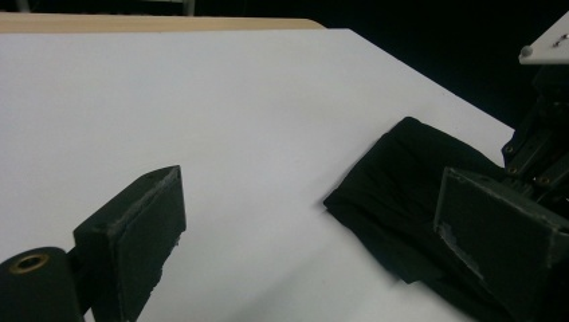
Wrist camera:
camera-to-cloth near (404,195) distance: 24.2 centimetres
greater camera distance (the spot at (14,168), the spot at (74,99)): the spot at (74,99)
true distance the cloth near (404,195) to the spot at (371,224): 6.2 centimetres
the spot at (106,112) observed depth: 22.7 centimetres
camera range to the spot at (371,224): 19.9 centimetres
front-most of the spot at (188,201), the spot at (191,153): the spot at (188,201)
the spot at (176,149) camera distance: 22.0 centimetres
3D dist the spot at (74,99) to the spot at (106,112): 2.7 centimetres
